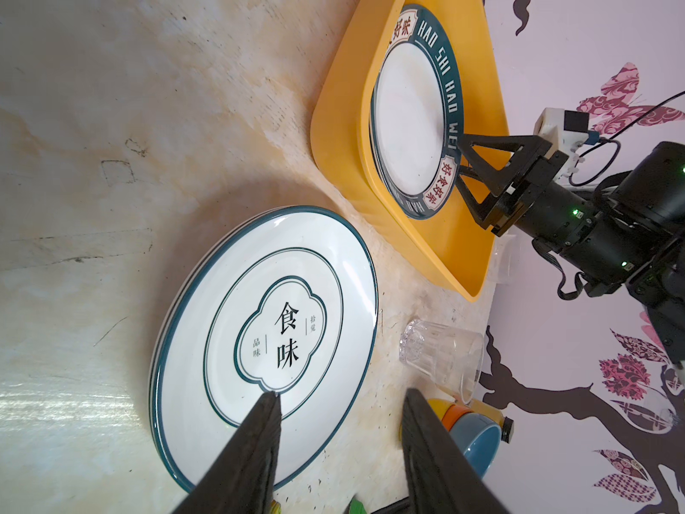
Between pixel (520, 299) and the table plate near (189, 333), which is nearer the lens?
The table plate near (189, 333) is in front.
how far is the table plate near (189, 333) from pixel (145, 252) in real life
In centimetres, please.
I get 5 centimetres.
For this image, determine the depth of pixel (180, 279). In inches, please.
Roughly 7 inches.
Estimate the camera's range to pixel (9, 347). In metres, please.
Approximately 0.13 metres.
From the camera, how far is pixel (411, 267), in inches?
Roughly 16 inches.
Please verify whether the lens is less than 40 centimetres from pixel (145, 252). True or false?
True.
